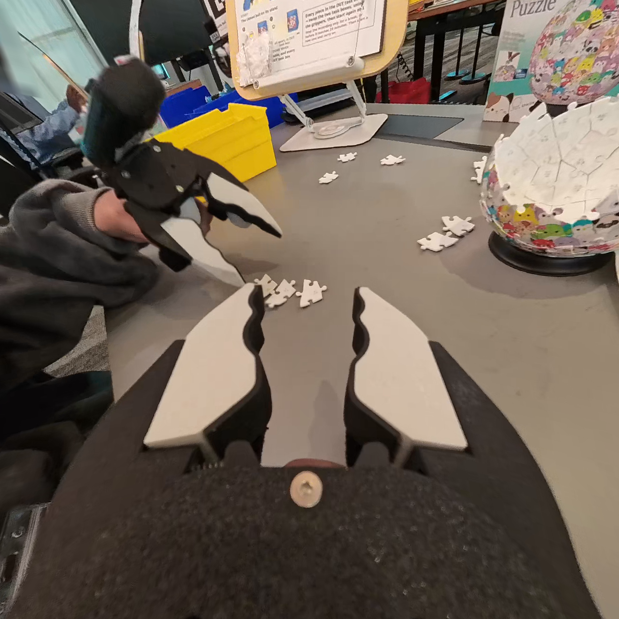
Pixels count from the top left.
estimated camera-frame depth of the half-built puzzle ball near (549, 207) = 18.1 cm
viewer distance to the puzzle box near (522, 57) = 37.8 cm
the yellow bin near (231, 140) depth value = 49.0 cm
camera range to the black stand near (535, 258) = 23.3 cm
